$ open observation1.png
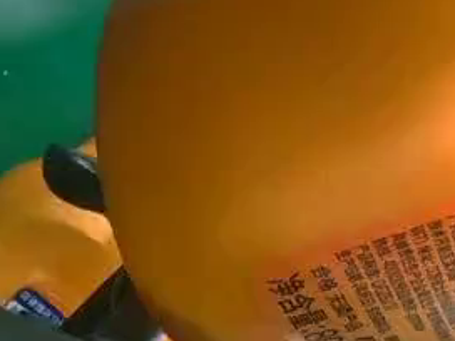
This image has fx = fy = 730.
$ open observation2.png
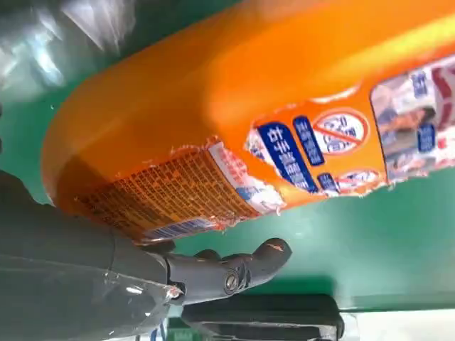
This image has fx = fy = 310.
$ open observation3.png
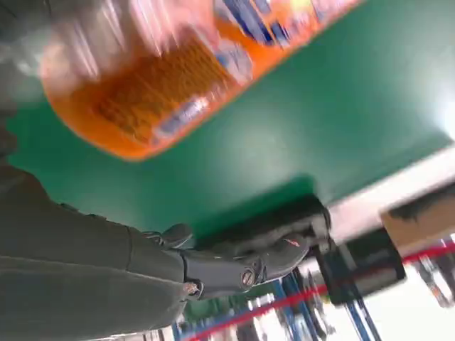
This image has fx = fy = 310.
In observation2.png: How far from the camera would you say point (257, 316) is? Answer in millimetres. 480mm
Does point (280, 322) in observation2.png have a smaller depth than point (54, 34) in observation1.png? Nope
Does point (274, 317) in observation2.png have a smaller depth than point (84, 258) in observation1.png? Nope
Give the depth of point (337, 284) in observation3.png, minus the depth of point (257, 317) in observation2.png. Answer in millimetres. 973mm
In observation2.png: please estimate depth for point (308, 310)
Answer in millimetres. 467mm
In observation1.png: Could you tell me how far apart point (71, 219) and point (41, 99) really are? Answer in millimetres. 75mm
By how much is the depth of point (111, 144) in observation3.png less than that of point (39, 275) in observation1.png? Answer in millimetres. 127mm
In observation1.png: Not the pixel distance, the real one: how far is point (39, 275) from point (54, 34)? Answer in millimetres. 114mm
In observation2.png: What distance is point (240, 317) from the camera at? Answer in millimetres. 485mm
